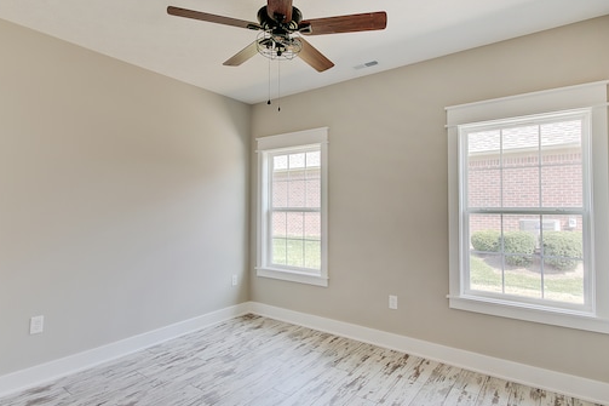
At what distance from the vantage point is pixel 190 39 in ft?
8.95

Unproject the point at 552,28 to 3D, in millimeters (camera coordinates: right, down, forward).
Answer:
(1908, -1340, 2474)

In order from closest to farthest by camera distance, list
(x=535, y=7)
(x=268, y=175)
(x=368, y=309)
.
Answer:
1. (x=535, y=7)
2. (x=368, y=309)
3. (x=268, y=175)

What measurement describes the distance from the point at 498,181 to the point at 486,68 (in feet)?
3.18

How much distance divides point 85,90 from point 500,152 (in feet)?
12.0

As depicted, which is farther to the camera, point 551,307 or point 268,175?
point 268,175

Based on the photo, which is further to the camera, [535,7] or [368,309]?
[368,309]

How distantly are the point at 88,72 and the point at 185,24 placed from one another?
112cm

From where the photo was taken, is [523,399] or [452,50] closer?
[523,399]

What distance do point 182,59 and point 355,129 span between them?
1838mm

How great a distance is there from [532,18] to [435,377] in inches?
112

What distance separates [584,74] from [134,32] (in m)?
3.44

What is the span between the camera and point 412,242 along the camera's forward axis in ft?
10.2

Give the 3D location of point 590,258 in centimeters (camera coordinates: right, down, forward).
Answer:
(207, 40, 235)

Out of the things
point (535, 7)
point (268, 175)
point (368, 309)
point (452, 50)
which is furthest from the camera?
point (268, 175)

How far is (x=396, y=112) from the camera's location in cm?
325

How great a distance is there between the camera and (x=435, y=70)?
3031 mm

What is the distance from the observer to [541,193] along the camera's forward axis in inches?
101

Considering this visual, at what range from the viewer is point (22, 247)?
257cm

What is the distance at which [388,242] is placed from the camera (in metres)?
3.27

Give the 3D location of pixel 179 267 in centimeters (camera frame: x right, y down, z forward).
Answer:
(-135, 70, 363)

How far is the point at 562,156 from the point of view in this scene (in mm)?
2491
